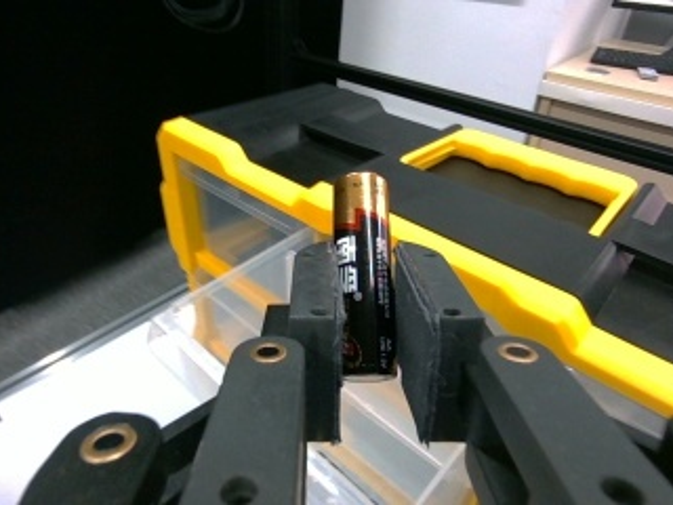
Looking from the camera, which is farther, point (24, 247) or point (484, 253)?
point (24, 247)

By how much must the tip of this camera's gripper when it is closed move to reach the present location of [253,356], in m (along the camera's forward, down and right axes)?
(-0.044, 0.009, -0.018)

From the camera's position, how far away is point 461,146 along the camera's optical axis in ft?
0.959

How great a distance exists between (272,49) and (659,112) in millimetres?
1008

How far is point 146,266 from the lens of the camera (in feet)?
5.181

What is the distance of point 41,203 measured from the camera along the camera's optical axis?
121.5cm

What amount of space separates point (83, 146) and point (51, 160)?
90 mm

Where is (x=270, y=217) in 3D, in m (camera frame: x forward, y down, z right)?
(0.247, -0.019, -0.036)

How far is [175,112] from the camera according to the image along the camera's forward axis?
1.395m

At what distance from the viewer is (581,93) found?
116.0 centimetres

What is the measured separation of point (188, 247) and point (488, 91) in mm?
1181

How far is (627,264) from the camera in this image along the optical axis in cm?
19.8

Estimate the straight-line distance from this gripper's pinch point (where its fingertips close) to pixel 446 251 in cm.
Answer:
8.4

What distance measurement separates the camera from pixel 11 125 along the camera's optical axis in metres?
1.069

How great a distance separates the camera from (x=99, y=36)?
3.689ft

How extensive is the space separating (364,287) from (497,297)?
9.3 cm

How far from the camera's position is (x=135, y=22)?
1174 millimetres

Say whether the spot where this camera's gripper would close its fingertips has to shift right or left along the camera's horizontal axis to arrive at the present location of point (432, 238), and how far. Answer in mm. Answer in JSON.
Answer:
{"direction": "right", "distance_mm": 34}

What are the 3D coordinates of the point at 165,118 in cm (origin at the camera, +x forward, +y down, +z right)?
(138.2, -40.9, -52.6)

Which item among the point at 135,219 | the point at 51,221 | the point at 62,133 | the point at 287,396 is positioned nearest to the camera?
the point at 287,396

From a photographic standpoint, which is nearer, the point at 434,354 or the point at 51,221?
the point at 434,354

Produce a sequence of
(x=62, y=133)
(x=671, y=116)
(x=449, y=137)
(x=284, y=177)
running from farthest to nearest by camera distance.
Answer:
(x=62, y=133)
(x=671, y=116)
(x=449, y=137)
(x=284, y=177)

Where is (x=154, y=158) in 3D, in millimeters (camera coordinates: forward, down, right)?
(1421, -295, -574)

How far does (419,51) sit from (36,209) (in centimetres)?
116.9

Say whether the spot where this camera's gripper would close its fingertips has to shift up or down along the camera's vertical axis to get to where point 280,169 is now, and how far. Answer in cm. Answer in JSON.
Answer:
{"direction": "up", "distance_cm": 5.3}

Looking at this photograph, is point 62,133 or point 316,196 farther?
point 62,133

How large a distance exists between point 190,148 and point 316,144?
7.7 centimetres
